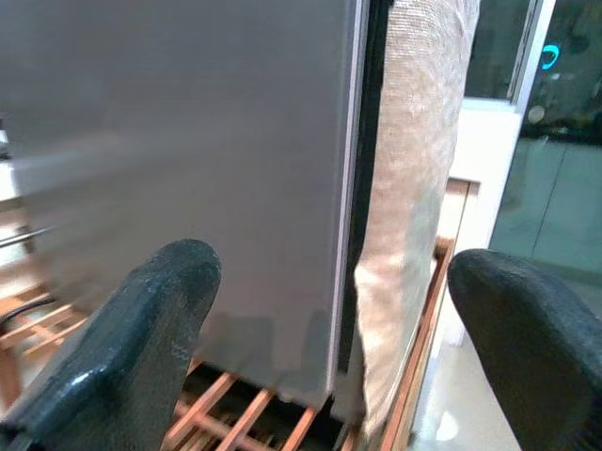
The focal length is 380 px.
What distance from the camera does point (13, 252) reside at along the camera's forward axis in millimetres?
466

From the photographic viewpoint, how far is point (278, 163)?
267 millimetres

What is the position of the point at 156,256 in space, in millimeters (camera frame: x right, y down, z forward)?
(-32, 7, 83)

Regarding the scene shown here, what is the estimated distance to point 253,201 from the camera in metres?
0.287

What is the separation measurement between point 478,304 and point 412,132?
19.8cm

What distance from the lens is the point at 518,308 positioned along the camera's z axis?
74mm

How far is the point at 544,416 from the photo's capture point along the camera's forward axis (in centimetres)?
6.7

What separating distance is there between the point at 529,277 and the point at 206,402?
0.346 meters

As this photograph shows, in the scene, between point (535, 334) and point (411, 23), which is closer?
point (535, 334)

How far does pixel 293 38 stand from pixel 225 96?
2.49 inches

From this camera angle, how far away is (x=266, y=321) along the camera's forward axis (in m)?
0.329

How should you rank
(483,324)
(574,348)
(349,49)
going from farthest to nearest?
1. (349,49)
2. (483,324)
3. (574,348)

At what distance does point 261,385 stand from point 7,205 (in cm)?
35.1

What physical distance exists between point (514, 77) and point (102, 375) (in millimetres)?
1295

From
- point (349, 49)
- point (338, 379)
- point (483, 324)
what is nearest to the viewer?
point (483, 324)

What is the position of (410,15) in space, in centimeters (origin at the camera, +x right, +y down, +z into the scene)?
(6.4, -12.8, 23.1)

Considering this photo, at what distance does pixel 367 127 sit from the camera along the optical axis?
0.789 ft

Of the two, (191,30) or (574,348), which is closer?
(574,348)

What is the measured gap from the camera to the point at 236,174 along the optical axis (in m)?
0.284

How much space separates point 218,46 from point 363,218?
0.491 feet

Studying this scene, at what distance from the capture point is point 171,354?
0.231 ft

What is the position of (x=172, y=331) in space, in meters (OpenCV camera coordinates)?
(-0.024, 0.019, 0.070)

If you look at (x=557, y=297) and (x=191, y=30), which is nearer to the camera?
(x=557, y=297)
